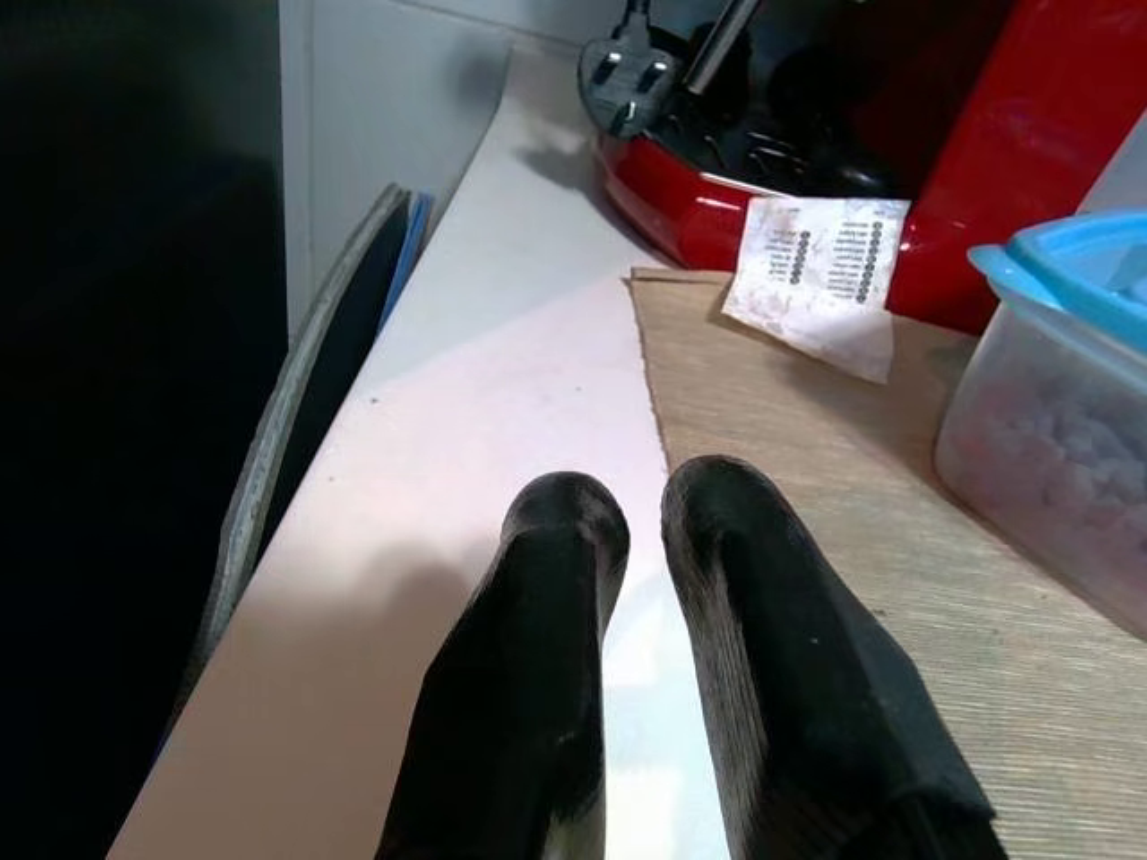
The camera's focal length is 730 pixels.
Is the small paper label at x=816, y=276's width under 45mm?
no

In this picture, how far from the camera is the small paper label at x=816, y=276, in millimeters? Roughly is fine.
around 335mm

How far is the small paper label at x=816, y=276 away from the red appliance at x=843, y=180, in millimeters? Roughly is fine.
around 62mm

